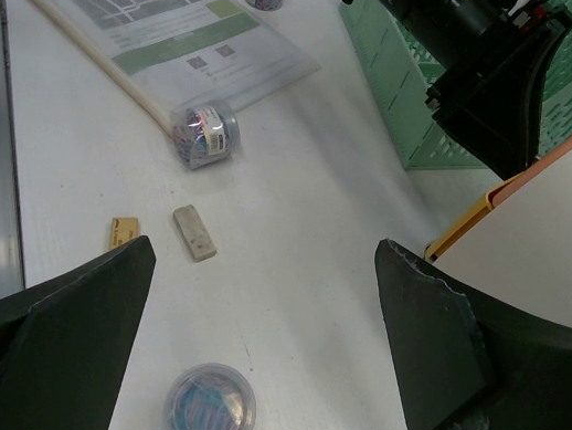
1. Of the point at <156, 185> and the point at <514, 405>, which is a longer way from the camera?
the point at <156, 185>
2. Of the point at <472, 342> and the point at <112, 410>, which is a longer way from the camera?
the point at <112, 410>
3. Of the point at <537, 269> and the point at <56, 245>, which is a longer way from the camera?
the point at <56, 245>
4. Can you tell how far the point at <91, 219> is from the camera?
39.3 cm
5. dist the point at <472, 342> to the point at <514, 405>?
1.4 cm
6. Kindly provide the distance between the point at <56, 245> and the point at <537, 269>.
36.3 cm
